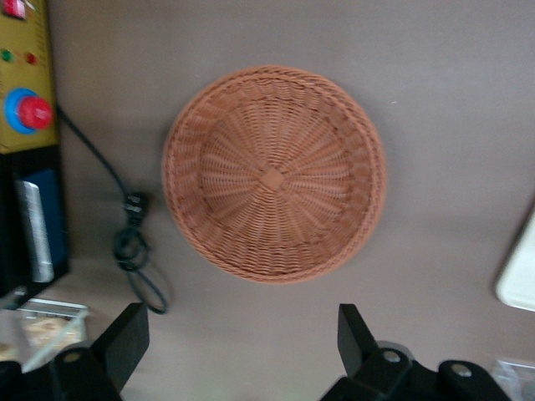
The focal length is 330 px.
1. If told to leave out the narrower object, which of the red stop button at [34, 112] or the round reddish-brown basket at [276, 171] would you keep? Format: JSON
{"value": "the round reddish-brown basket"}
2. Which one could be packed into the other's tight-fitting case, the red stop button at [34, 112] or the round reddish-brown basket at [276, 171]? Format: JSON
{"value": "the red stop button"}
3. Drag the red stop button at [34, 112] horizontally toward the nearest side edge of the frame. Which of its sides is at the back, right or left? Format: JSON
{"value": "right"}
4. If the hand sits mid-frame, which side of it, right or left, has more room to spare because of the red stop button at [34, 112]? Format: JSON
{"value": "right"}
